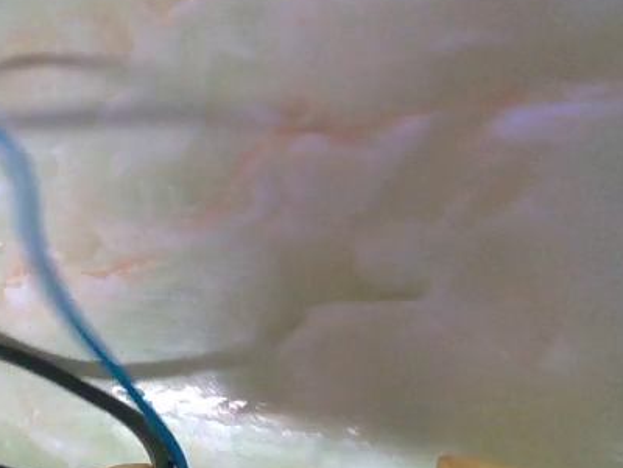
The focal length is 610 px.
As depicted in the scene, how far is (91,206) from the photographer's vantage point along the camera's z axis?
110mm

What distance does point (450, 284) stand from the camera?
97 millimetres

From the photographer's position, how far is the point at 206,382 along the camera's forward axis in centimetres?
11.2

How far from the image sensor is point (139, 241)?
0.357 feet

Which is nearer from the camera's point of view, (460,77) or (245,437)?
(460,77)

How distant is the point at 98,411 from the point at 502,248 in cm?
8.3

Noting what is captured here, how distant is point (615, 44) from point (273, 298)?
0.06 m

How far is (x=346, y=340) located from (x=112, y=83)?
0.06 metres

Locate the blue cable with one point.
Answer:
[47, 273]

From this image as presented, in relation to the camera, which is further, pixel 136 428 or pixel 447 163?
pixel 136 428

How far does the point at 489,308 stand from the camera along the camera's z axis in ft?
0.32

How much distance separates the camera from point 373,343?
0.336ft

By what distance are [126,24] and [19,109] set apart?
27 millimetres

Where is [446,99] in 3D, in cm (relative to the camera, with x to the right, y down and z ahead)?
(2.0, -2.0, 9.2)

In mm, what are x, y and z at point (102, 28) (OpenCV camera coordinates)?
(-36, -35, 103)

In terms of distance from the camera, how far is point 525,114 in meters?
0.09

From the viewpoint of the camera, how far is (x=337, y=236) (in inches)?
3.95
